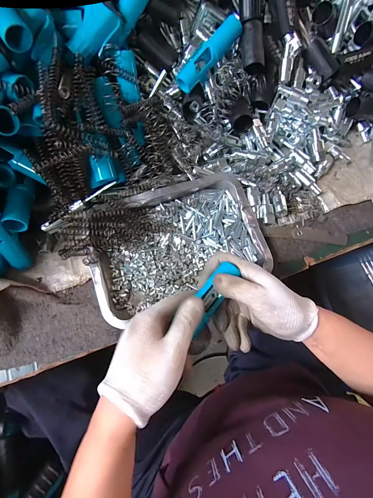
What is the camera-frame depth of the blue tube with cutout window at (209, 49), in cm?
38.2
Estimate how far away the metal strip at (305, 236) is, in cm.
41.2
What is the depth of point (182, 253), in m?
0.36
